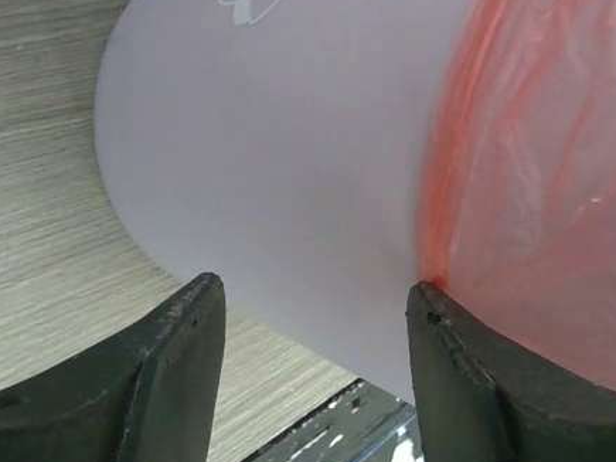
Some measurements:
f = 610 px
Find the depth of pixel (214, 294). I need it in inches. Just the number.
5.3

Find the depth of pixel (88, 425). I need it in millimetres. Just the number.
65

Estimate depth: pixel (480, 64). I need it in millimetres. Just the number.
137

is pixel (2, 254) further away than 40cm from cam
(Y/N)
N

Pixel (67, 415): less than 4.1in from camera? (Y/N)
Y

